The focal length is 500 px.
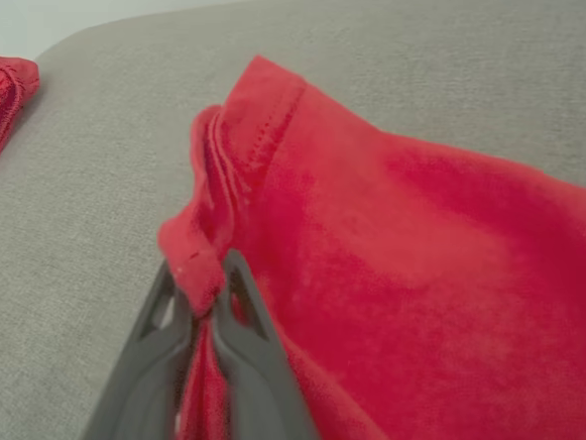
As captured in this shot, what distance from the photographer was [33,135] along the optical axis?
1.285ft

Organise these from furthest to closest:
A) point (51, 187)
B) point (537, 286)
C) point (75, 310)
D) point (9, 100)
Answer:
point (9, 100) > point (51, 187) > point (75, 310) > point (537, 286)

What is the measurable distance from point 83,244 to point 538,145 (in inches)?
9.02

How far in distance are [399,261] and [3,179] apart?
1.078ft

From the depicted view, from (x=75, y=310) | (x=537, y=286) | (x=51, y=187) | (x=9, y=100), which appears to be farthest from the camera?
(x=9, y=100)

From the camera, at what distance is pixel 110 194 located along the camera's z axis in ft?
0.96

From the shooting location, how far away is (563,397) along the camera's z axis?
144 millimetres

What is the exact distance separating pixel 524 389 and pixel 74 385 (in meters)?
0.18

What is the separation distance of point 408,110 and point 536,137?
5.8 centimetres

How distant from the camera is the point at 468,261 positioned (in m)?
0.17

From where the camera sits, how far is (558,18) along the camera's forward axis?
26.7 centimetres

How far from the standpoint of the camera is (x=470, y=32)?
281mm

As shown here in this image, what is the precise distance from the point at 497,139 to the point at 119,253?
187 mm

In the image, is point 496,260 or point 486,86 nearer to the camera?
point 496,260

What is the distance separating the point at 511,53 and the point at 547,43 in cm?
1.5

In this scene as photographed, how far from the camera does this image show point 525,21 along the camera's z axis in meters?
0.27

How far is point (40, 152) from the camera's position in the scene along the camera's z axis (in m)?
0.37

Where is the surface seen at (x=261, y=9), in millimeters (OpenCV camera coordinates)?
(-26, -164, 397)

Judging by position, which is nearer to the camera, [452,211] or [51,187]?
[452,211]

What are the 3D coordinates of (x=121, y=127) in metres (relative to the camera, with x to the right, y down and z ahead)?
(-0.121, -0.066, 0.341)

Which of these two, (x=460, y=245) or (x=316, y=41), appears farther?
(x=316, y=41)

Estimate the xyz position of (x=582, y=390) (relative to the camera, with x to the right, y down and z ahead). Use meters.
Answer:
(0.079, 0.047, 0.144)

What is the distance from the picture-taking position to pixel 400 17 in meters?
0.32
